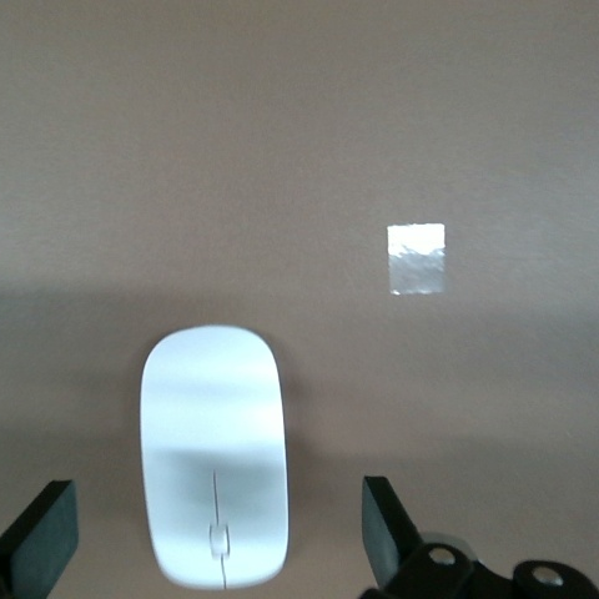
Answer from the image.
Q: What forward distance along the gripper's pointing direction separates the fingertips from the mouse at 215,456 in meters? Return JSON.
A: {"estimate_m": 0.041}
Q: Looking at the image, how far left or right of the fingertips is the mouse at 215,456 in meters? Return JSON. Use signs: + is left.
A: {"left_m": 0.005}
